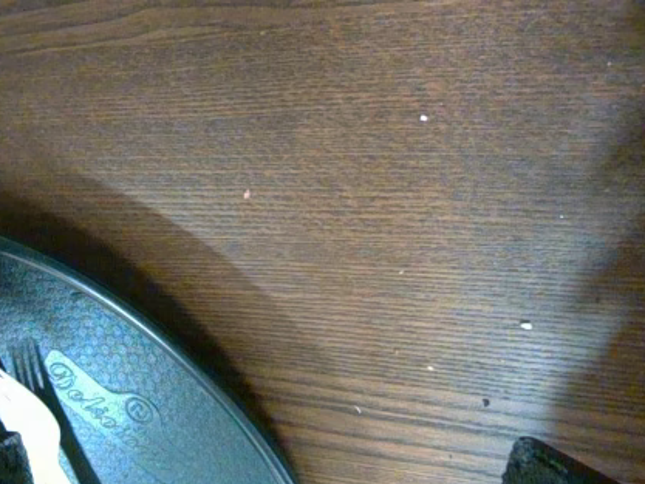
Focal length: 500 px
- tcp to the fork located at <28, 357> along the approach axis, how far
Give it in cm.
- Close to 13 cm.
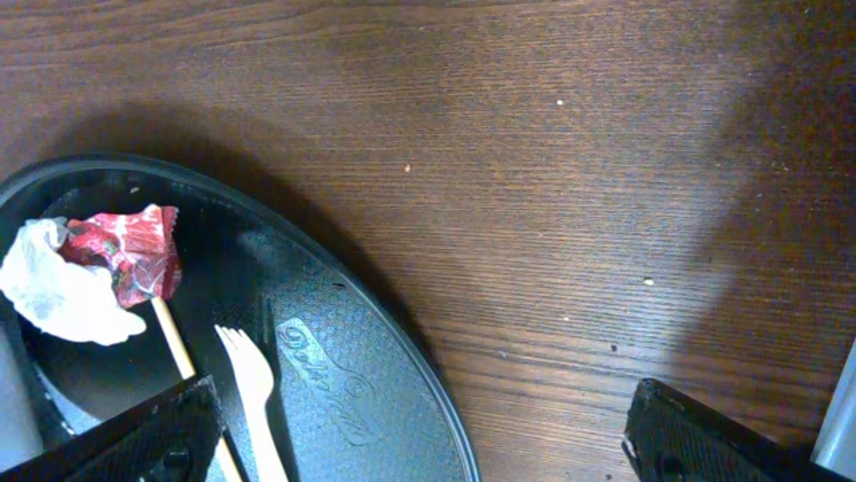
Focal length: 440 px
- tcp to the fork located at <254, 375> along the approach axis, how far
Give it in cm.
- Close to 12 cm.
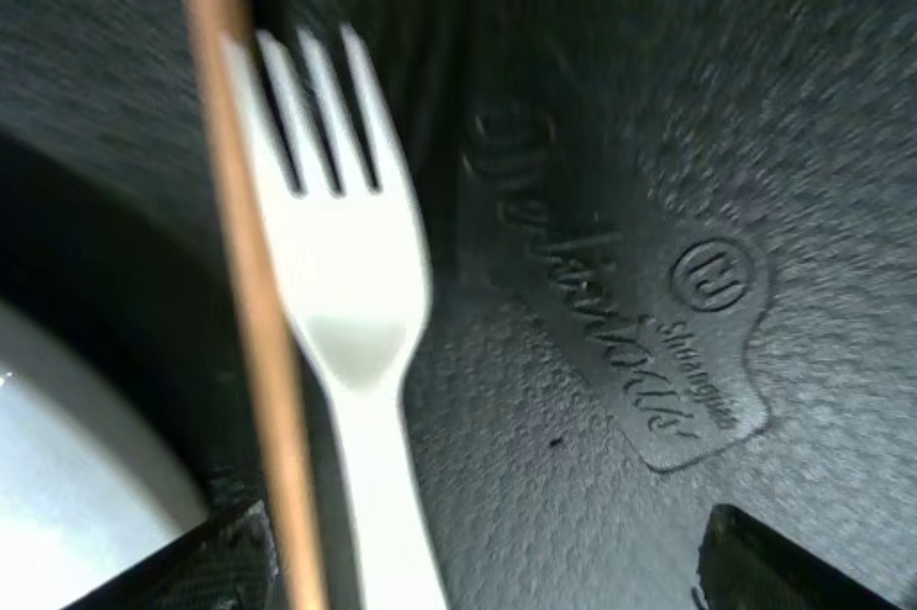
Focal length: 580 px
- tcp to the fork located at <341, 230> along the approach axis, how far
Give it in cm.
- Close to 2 cm.
